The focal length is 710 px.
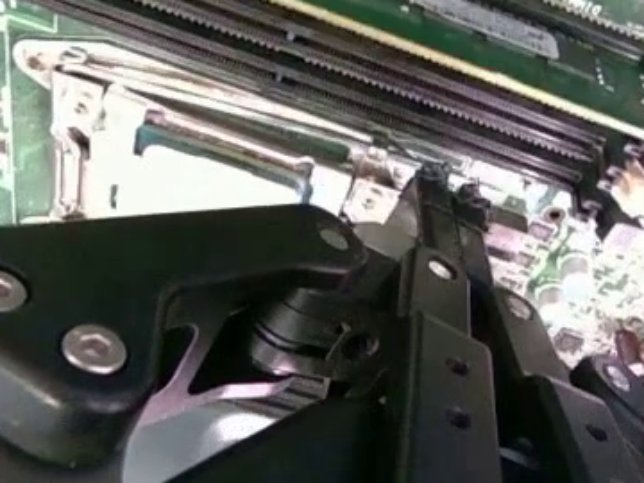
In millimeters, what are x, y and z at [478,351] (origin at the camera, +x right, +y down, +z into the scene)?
(21, 15, 96)

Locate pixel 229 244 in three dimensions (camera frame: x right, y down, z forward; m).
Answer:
(-0.013, 0.000, 0.100)

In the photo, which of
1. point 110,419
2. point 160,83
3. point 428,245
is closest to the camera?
point 110,419

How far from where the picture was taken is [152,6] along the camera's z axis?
151 mm

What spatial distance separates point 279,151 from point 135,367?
97 mm

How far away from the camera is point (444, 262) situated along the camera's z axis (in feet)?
0.42

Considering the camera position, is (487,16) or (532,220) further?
(532,220)

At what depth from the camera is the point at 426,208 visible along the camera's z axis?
0.15 m

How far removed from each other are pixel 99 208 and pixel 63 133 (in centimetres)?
2.2

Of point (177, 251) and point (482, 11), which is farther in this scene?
point (482, 11)

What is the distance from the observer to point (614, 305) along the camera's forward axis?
188mm

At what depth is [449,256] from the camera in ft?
0.44

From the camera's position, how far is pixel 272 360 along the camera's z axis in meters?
0.11

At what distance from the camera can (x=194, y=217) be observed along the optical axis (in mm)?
103

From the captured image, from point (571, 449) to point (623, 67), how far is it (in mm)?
81

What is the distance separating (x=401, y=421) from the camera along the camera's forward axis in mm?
77

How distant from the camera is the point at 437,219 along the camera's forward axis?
0.15 meters

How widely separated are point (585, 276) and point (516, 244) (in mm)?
20

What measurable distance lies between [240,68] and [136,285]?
82 millimetres

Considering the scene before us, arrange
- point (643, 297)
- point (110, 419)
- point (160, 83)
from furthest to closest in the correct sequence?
point (643, 297)
point (160, 83)
point (110, 419)

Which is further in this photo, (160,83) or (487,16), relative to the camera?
(160,83)

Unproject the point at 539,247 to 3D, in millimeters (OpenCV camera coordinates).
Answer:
(56, 2, 178)
